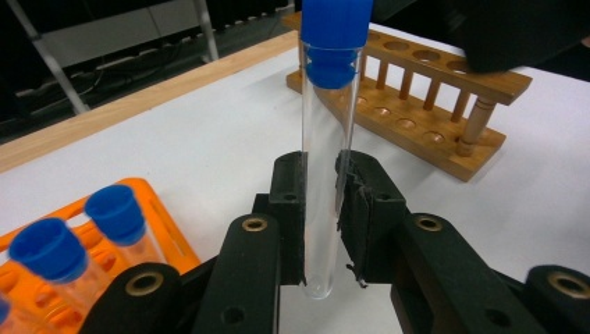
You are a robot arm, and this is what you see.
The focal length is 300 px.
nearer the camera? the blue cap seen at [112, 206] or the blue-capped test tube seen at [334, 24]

The blue-capped test tube

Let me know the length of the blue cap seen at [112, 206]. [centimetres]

2.2 centimetres

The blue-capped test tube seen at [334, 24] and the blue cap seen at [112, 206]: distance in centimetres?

9.4 centimetres

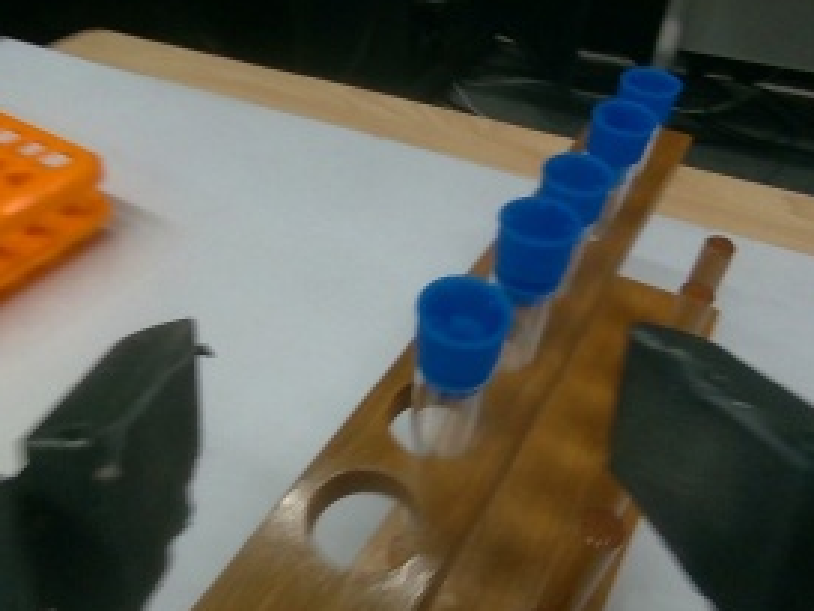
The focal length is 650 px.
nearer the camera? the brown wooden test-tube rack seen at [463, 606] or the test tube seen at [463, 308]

The test tube

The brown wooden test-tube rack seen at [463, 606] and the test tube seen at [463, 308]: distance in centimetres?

11.0 centimetres

